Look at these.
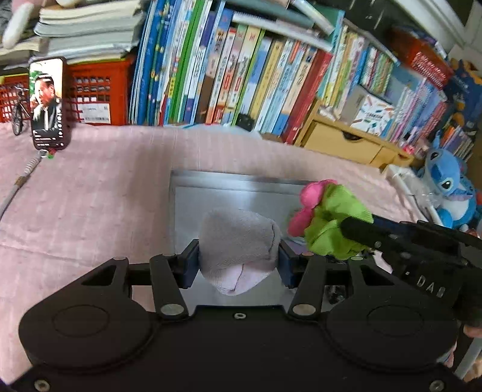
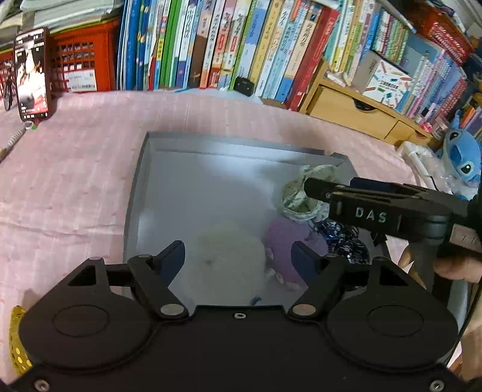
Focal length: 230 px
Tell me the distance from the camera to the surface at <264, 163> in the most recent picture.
About 305 mm
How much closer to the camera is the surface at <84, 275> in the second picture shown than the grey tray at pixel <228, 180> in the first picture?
258 mm
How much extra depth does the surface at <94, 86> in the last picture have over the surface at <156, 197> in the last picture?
About 73 mm
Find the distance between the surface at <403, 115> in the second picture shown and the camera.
About 430 mm
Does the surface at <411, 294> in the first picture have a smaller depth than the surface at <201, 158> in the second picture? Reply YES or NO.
YES
